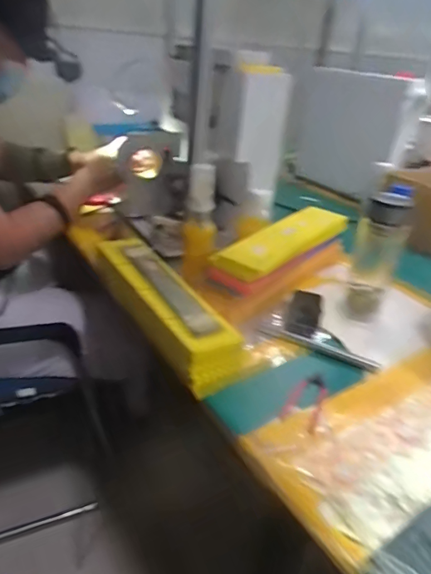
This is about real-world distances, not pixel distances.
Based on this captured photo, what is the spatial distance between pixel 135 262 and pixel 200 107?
314 millimetres

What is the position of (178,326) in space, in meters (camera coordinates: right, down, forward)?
(-0.050, 0.053, 0.587)

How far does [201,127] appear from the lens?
832mm

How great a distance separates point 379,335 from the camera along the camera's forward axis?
2.251 feet

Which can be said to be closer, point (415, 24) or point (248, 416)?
point (248, 416)

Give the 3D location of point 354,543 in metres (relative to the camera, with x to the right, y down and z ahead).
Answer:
(0.125, 0.231, 0.389)

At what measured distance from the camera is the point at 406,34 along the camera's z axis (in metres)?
1.578

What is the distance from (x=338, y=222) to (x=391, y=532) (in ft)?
1.973

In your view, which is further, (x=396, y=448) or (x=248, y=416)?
(x=248, y=416)

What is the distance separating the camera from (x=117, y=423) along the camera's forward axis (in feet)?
3.906

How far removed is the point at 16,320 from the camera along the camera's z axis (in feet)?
3.108

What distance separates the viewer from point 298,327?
0.658 metres

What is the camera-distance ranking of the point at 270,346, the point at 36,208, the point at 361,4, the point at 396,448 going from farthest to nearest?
the point at 361,4
the point at 36,208
the point at 270,346
the point at 396,448

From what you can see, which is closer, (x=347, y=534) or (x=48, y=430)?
(x=347, y=534)

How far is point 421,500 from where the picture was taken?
0.434m

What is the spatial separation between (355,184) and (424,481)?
151.1 cm

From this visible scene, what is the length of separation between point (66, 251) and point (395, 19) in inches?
54.17

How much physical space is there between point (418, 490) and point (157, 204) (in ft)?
2.924

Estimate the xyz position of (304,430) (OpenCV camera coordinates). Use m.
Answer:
(0.102, 0.164, 0.495)

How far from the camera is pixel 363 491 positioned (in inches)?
17.17

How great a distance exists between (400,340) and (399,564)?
0.361 m

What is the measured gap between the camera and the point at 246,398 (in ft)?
1.877

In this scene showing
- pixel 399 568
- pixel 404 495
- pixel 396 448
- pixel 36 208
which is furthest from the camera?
pixel 36 208
